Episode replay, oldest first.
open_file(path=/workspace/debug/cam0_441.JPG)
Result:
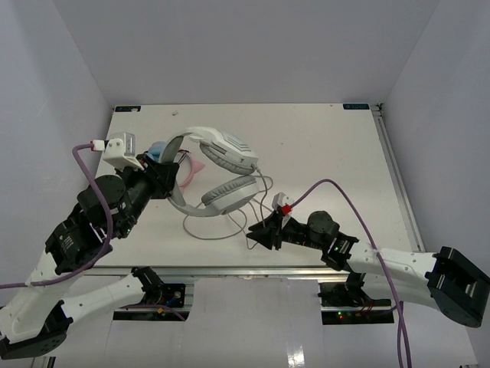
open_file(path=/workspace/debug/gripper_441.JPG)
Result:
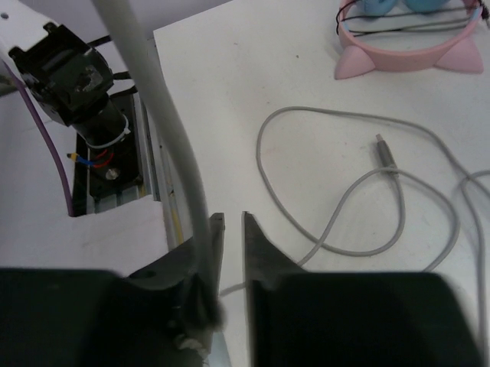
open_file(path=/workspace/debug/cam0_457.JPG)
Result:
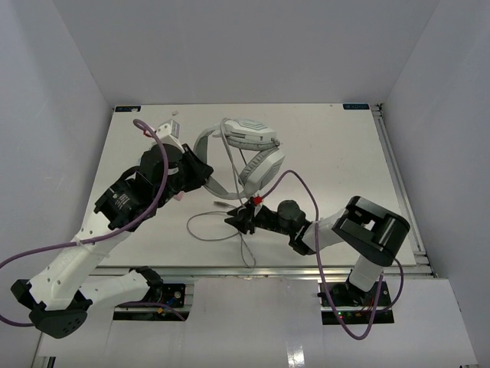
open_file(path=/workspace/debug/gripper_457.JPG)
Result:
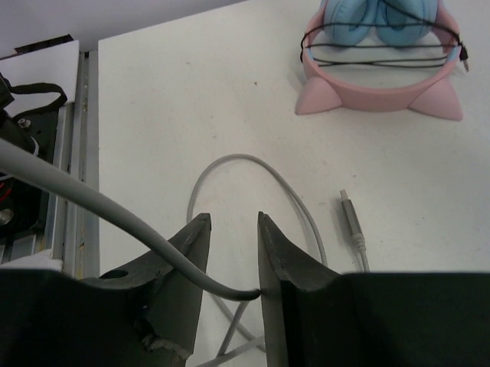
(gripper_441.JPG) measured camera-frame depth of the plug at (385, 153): 32 centimetres.
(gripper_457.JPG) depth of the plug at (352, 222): 24 centimetres.
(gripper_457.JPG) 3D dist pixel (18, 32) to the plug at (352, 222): 62 centimetres.
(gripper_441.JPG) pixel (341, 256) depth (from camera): 28 centimetres.
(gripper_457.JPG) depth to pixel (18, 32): 51 centimetres.
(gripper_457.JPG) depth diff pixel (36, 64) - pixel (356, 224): 25 centimetres.
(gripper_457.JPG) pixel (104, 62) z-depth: 47 centimetres.
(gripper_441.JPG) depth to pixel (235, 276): 29 centimetres.
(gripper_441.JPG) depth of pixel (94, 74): 33 centimetres.
